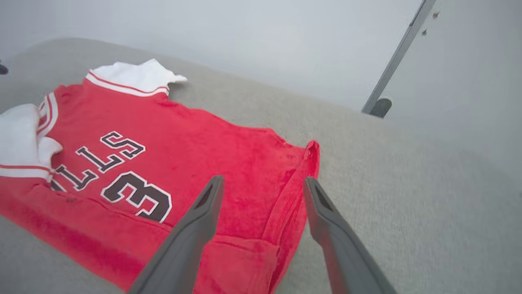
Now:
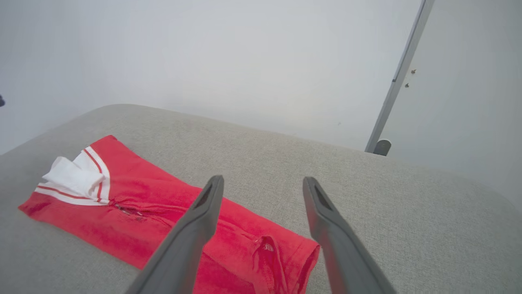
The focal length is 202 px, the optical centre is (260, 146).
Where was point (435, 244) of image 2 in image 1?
[432, 235]
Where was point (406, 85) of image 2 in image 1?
[423, 33]
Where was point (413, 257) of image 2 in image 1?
[406, 251]
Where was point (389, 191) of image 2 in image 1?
[388, 167]
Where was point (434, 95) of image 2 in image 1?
[453, 49]
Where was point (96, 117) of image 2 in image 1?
[37, 54]
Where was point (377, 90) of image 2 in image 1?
[390, 36]
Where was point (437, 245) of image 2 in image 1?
[434, 236]
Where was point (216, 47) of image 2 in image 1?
out of view
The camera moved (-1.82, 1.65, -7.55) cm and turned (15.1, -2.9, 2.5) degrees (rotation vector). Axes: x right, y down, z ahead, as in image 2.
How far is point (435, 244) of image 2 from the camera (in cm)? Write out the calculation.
Same point in image 1: (432, 235)
Lens distortion: too large to triangulate
Depth ≈ 25.5 cm
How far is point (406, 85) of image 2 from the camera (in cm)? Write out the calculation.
Same point in image 1: (423, 33)
Lens distortion: too large to triangulate
Depth ≈ 58.0 cm
